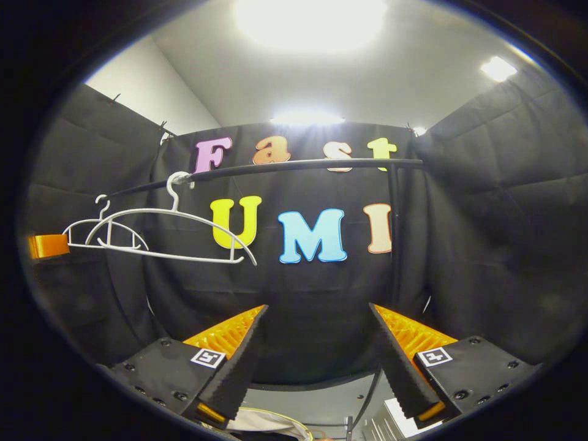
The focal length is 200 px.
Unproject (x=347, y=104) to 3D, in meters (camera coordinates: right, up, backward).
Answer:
(0.627, 1.704, -2.059)

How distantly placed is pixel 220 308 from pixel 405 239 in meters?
1.084

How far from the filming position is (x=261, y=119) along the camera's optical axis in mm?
2421

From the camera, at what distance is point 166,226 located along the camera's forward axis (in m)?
0.949

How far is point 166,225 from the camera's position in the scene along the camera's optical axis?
37.35 inches

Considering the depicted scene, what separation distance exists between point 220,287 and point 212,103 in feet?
8.281

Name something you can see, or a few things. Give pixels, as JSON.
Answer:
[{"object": "rail", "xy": [293, 166]}]

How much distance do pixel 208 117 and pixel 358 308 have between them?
9.827ft

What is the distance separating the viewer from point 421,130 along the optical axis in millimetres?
956

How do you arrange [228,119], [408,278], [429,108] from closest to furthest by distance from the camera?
[408,278], [429,108], [228,119]

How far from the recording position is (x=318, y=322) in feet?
3.011

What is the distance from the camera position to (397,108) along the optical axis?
1937mm

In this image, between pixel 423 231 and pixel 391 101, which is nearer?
pixel 423 231

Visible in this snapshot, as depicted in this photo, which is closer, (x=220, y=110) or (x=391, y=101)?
(x=391, y=101)

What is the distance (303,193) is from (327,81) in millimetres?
1799

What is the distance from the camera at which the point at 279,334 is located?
0.902 meters

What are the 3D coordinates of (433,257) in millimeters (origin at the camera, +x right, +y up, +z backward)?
(676, -202, -779)

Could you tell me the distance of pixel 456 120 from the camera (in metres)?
0.550
